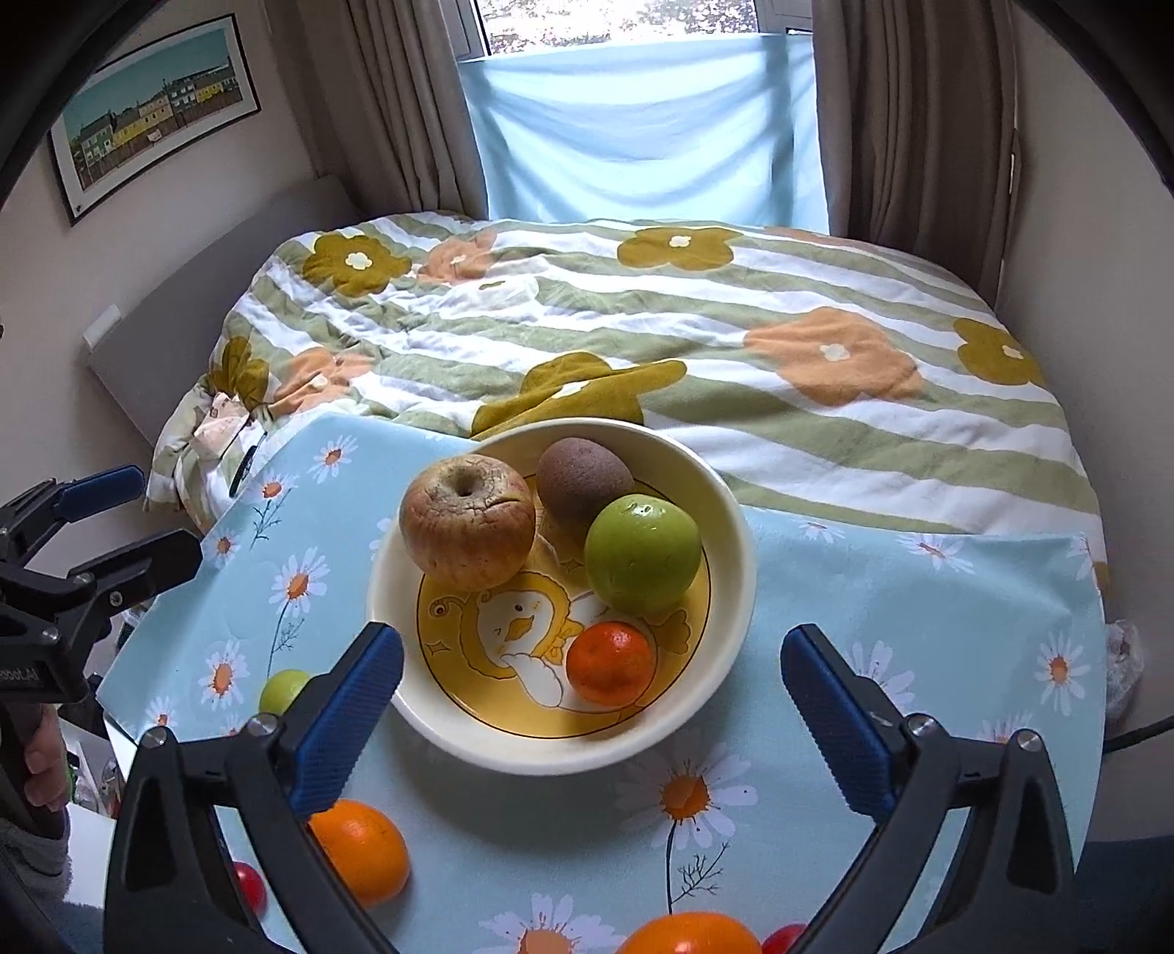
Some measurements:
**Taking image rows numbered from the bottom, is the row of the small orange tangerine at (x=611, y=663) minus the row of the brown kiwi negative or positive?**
negative

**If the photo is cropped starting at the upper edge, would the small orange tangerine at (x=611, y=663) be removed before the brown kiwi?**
no

